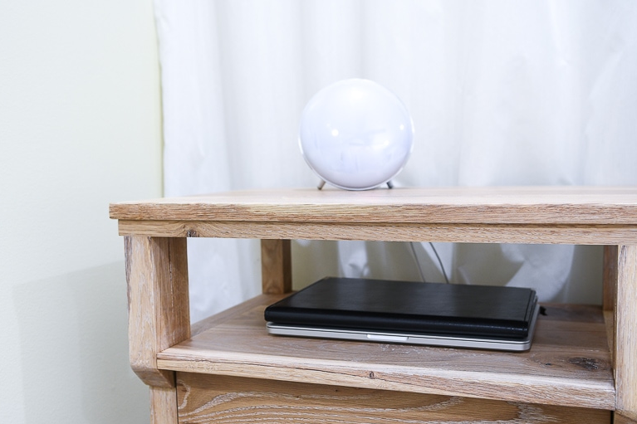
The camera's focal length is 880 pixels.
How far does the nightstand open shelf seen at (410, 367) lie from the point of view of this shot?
about 916 mm
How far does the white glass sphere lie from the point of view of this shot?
about 1083 mm
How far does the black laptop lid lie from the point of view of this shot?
about 1036 mm
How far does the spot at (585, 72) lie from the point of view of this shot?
about 1209 mm
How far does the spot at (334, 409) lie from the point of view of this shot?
about 962 mm
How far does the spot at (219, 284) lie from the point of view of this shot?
about 1402 mm
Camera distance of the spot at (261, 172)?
about 1359 mm
